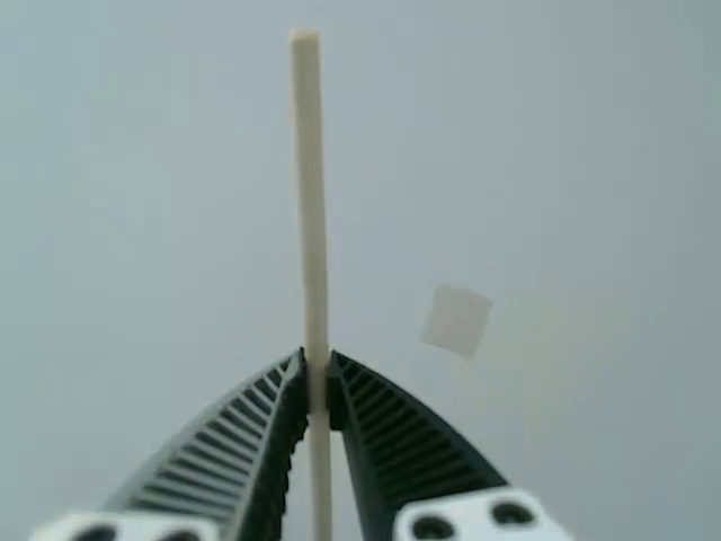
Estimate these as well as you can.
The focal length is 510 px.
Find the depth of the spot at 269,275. About 439 mm
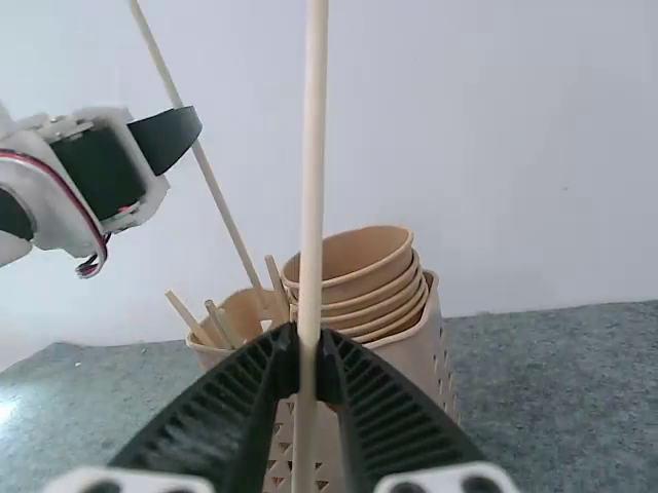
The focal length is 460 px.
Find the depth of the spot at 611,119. About 410 mm
